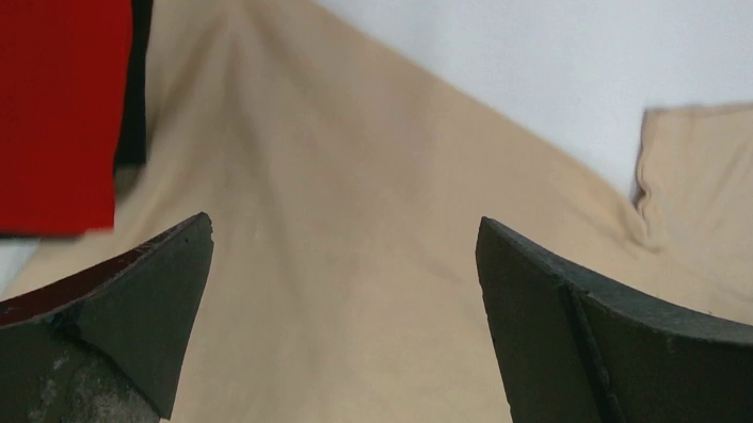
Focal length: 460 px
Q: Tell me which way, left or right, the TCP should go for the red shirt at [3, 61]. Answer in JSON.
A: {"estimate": "left"}
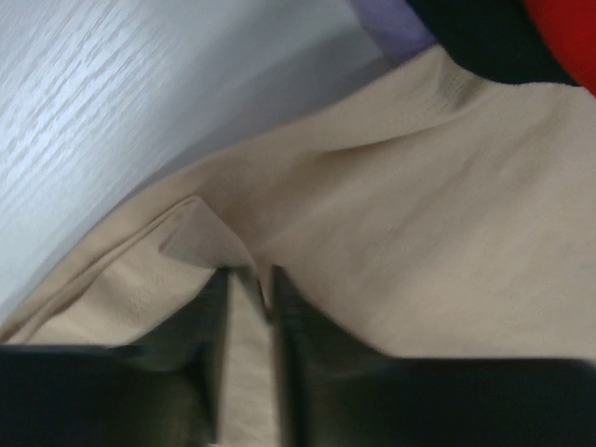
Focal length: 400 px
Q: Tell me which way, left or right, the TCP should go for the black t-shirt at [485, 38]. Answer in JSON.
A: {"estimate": "right"}
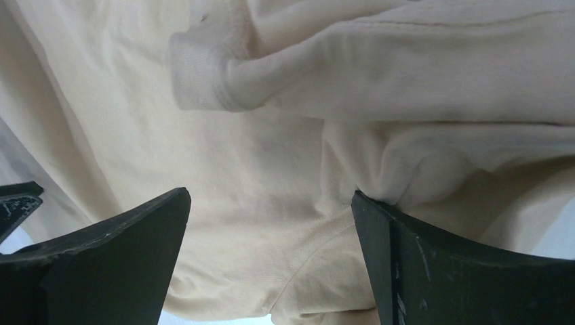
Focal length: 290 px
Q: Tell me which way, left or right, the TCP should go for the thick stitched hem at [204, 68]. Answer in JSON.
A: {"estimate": "left"}
